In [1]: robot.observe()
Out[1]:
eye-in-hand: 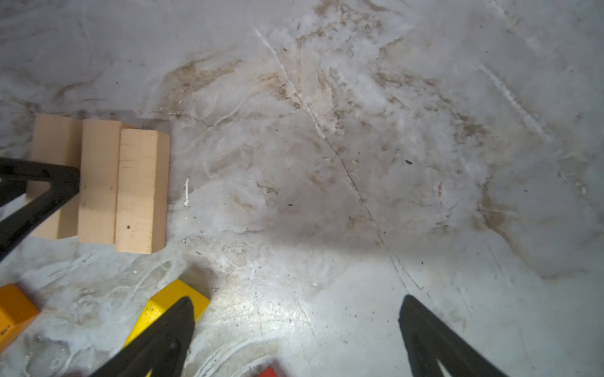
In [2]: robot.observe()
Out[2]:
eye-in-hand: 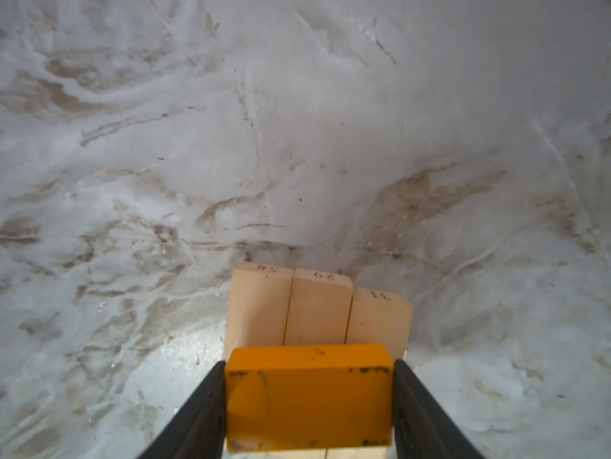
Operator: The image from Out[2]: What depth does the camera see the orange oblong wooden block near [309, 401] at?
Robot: 3.4 inches
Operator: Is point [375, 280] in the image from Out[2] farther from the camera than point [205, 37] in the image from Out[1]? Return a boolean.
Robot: False
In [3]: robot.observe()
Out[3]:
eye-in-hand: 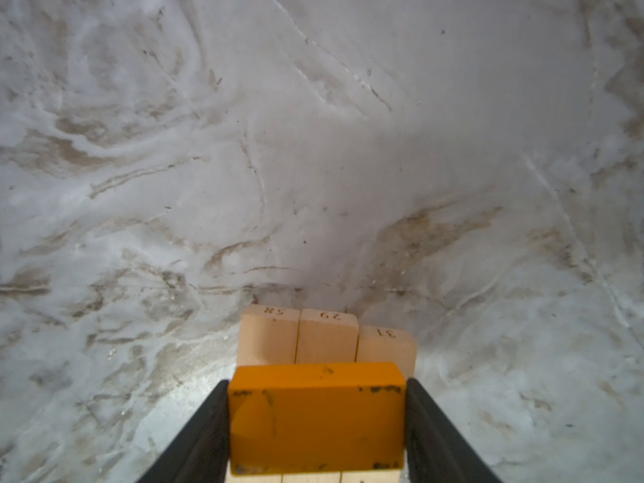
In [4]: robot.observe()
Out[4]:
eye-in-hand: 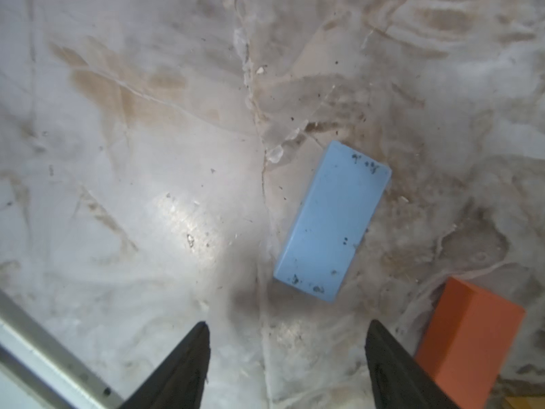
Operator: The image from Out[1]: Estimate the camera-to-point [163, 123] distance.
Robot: 5.9 inches
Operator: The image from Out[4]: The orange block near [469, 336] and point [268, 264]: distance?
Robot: 3.8 inches
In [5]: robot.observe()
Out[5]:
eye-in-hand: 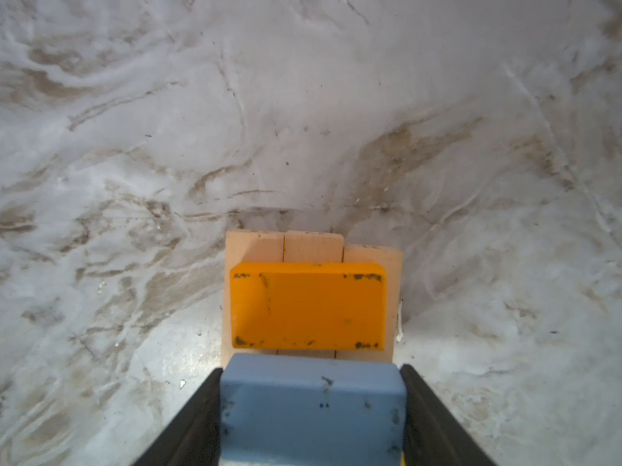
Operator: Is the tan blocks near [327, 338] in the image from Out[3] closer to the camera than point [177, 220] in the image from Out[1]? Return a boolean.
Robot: True
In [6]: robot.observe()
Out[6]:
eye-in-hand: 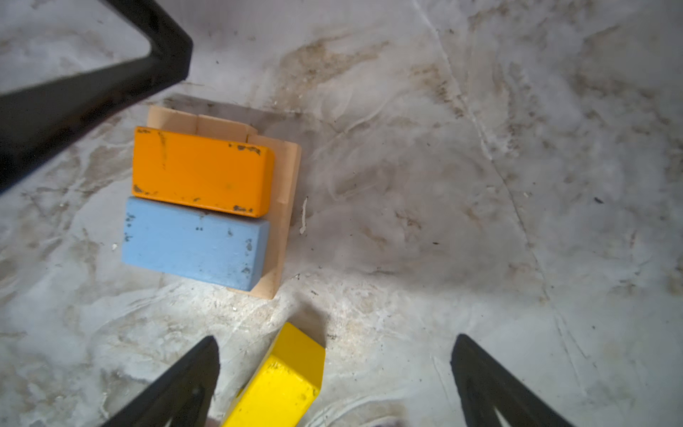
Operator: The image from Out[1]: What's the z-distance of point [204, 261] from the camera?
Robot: 5.9 inches
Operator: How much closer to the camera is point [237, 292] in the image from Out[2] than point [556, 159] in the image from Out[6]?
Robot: 0.8 inches
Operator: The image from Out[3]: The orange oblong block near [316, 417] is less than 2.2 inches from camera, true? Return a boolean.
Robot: False
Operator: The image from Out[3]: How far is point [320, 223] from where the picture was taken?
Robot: 4.9 inches
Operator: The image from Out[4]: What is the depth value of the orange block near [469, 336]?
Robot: 3.9 inches
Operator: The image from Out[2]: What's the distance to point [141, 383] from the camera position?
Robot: 5.0 inches
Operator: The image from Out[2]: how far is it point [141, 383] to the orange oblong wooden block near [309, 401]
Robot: 3.6 inches
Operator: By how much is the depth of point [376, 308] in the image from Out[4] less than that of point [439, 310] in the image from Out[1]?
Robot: 1.3 inches
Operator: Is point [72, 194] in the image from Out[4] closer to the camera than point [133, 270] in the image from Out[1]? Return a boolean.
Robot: True
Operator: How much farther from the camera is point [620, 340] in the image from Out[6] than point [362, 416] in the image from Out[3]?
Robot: 1.9 inches
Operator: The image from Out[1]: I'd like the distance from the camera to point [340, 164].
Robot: 5.9 inches
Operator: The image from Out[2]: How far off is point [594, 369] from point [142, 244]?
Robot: 8.5 inches
